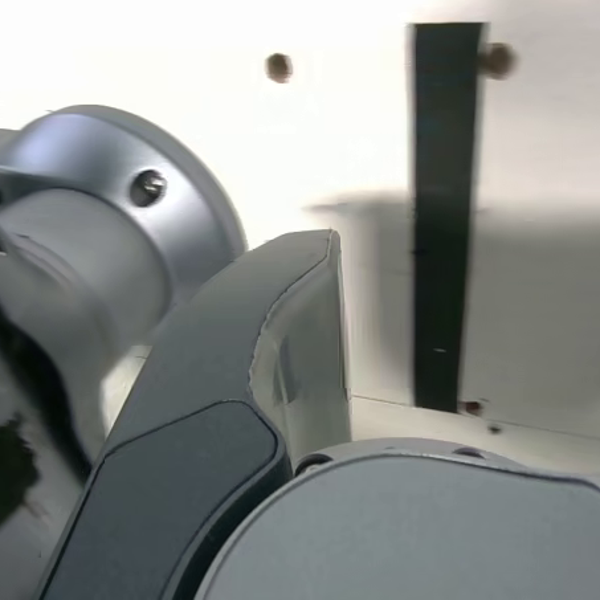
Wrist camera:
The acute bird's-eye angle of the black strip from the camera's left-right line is 83°.
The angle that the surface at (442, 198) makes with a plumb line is 90°.
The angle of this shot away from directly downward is 42°.
